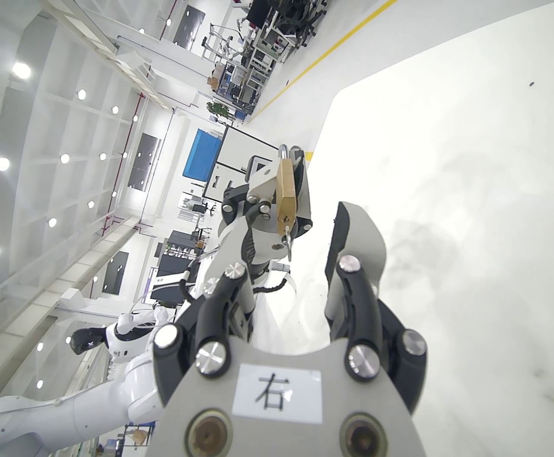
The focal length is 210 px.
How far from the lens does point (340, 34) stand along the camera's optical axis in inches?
90.28

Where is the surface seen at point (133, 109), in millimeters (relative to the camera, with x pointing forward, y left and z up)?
(5212, 3927, 2883)

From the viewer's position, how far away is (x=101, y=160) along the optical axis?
4672 mm

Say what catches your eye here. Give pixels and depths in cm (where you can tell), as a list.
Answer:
- small silver key [288, 244]
- tabletop [455, 173]: 22.9 cm
- padlock [285, 194]

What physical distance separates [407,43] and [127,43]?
5.384 metres

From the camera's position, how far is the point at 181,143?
575.9 cm

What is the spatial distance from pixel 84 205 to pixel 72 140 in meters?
1.496

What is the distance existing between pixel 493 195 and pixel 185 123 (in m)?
6.773

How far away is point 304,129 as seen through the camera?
2.470 meters

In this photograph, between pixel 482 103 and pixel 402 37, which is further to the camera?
pixel 402 37

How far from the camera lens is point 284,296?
509 millimetres

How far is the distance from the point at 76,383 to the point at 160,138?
600.3cm

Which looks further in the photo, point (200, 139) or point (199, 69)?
point (199, 69)

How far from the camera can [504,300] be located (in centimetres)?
16.5

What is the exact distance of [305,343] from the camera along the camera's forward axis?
0.392m

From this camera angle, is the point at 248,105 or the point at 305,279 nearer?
the point at 305,279

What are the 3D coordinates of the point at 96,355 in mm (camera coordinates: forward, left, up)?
(4137, 4074, -3003)

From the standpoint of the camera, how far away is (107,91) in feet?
14.040
